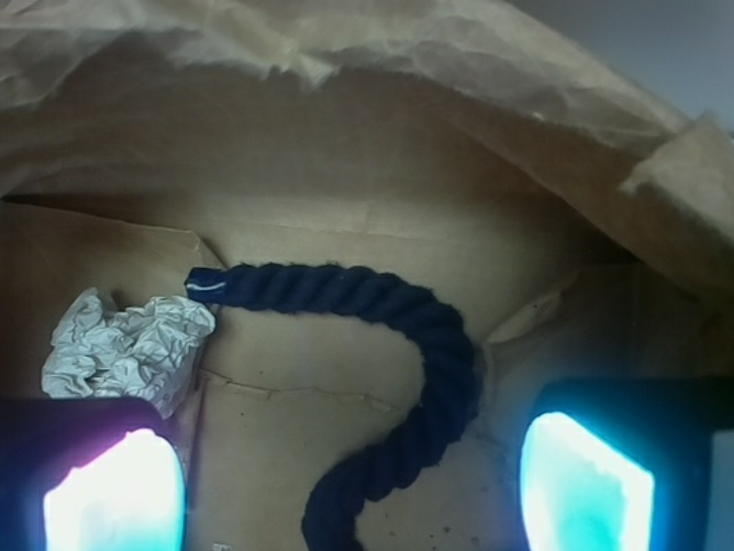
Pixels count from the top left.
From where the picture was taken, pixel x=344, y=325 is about 17.0 cm away.
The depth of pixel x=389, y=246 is 16.3 cm.
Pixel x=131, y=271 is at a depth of 16.4 cm.
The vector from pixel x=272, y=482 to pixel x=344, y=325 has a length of 6.5 cm.
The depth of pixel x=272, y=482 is 16.9 cm.
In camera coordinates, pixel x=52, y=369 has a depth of 13.4 cm.
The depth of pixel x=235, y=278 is 15.3 cm.
